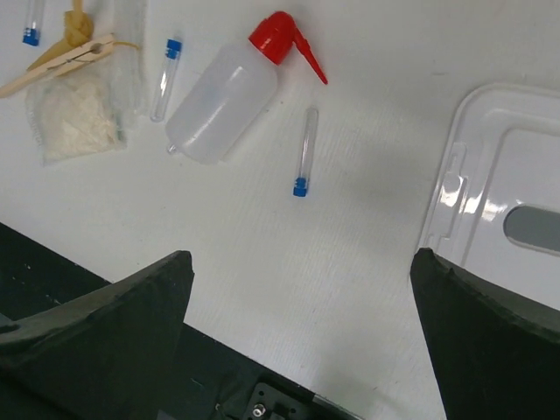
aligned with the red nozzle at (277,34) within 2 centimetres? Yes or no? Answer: No
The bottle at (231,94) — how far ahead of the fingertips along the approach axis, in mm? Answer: That'd be 203 millimetres.
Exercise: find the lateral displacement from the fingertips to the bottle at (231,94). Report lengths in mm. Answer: 62 millimetres left, approximately.
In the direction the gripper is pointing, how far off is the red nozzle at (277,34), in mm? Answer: 235 millimetres forward.
